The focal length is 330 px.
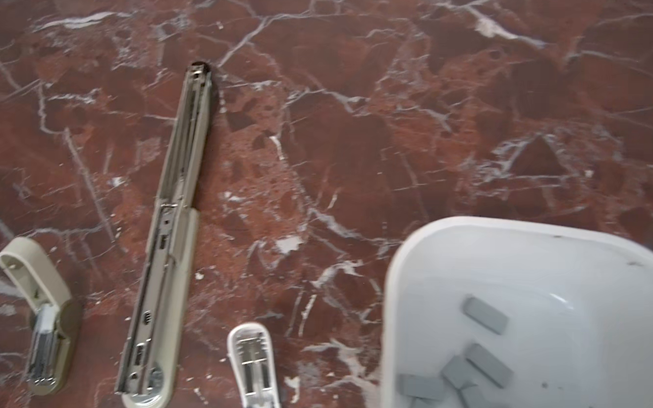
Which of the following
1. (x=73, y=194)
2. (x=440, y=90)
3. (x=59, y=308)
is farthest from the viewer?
(x=440, y=90)

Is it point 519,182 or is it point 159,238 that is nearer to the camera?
point 159,238

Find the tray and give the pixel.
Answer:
(398, 296)

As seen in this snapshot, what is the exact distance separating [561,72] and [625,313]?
227 mm

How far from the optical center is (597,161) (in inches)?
12.73

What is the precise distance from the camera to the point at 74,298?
0.24 m

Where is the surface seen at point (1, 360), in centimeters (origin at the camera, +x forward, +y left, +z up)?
(21.6, 26.0, -11.6)

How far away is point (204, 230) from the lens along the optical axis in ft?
0.90

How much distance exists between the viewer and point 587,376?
24.0 cm

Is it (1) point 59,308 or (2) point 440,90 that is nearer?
(1) point 59,308

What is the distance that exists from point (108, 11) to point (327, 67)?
278 millimetres

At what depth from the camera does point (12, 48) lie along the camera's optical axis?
35.4 cm

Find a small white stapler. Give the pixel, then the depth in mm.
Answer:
(252, 367), 207 mm

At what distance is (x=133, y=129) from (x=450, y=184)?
11.92 inches

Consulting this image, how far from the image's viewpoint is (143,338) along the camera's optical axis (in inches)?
8.21

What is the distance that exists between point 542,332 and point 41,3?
61.6cm

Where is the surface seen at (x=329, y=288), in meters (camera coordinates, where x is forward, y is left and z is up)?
(0.260, 0.000, -0.063)

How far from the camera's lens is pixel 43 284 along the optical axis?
0.654 ft

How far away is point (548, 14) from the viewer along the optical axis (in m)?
0.40
